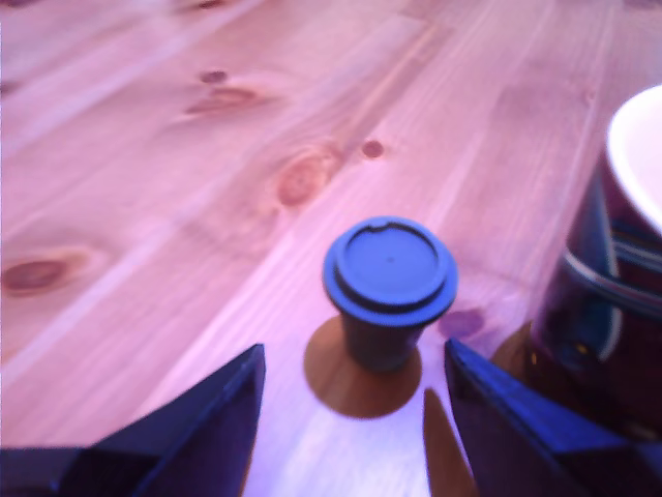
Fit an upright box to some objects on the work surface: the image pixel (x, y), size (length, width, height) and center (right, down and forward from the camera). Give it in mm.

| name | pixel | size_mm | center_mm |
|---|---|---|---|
| small cup with blue lid | [388, 279] | [32, 32, 42] | [15, 19, 137] |

